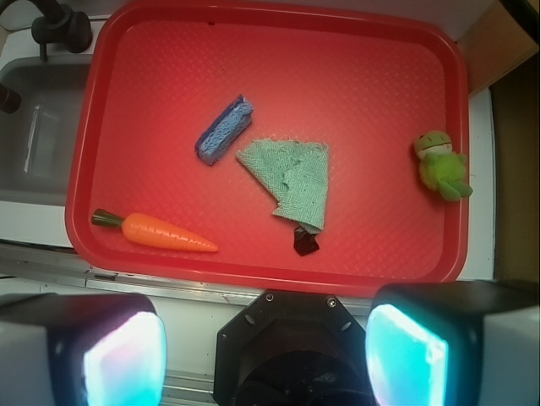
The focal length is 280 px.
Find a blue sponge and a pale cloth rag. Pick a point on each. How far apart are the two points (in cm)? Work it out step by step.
Blue sponge: at (224, 130), depth: about 26.8 cm
Pale cloth rag: at (289, 181), depth: about 27.3 cm
Offset across the image: about 8.0 cm
Depth offset = 27.3 - 26.8 = 0.5 cm
Distance = sqrt(offset across the image^2 + depth offset^2) = sqrt(8.0^2 + 0.5^2) = 8.0 cm
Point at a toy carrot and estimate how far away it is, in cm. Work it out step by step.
Pixel: (165, 233)
Edge pixels: (94, 211), (201, 251)
Span in the image = sqrt((201 - 94)^2 + (251 - 211)^2) = 114 px
Physical span: about 11.5 cm
Distance from the camera = focal length * physical span / span in the image = 280 * 11.5 / 114 = 28.2 cm
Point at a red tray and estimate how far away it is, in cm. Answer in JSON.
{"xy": [372, 51], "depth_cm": 30.1}
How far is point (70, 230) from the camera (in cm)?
26.7
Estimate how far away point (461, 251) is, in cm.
26.5
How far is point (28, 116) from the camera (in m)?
0.305
